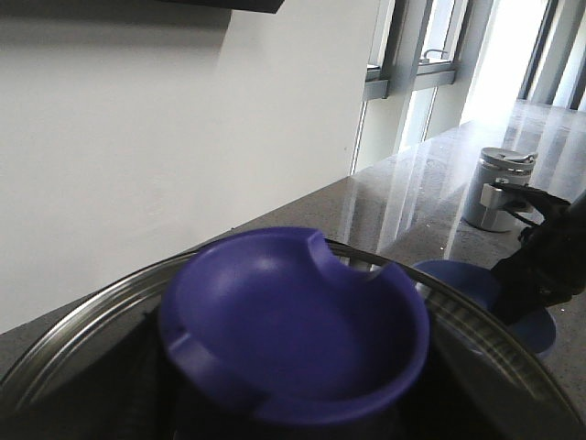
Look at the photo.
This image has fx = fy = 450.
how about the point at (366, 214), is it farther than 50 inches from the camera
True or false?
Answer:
false
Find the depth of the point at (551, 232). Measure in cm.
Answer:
~43.9 centimetres
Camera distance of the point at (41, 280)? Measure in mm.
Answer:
~437 millimetres
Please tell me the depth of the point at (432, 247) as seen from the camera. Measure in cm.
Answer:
~68.3 centimetres
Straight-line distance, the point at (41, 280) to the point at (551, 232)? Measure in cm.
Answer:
~49.2 centimetres
